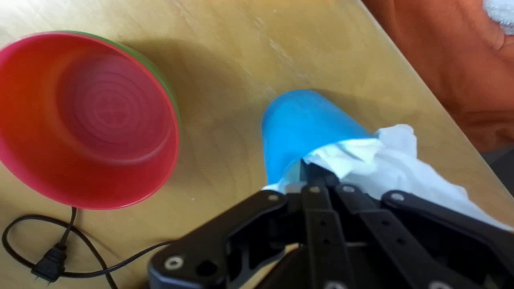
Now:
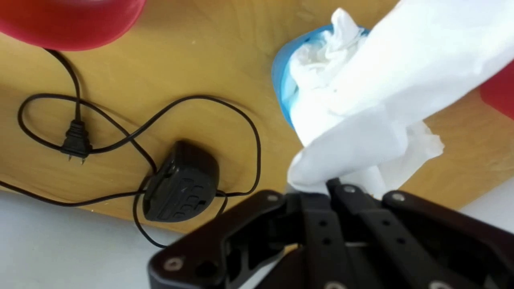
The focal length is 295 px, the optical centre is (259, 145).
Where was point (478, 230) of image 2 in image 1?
on the gripper
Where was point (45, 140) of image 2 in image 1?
[20, 255]
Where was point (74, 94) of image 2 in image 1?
[68, 221]
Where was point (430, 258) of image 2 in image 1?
on the gripper
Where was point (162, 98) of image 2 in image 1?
[149, 237]
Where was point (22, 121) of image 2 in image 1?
[6, 235]
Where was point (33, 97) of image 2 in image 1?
[28, 217]
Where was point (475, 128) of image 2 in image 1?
out of view
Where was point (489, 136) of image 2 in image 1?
out of view
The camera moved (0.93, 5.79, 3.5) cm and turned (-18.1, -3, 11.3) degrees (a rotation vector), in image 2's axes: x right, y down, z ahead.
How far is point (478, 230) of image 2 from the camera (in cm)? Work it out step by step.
Same point in image 1: it moves with the camera, so can't triangulate
Estimated depth ≈ 9.9 cm
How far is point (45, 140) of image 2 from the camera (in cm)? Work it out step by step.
Same point in image 1: (20, 255)
Lens distortion: small
Without the rotation = (20, 255) rotated by (18.1, 3, -11.3) degrees = (77, 193)
Shift in y = 193 − 140 = 53 px
Pixels from centre = 193 − 145 = 48 px
Depth = (focal length × move down − pixels from centre × move ahead) / shift = (295 × 5.79 − 48 × 3.5) / 53 = (1708.05 − 168) / 53 = 1540.05 / 53 = 29.1 cm
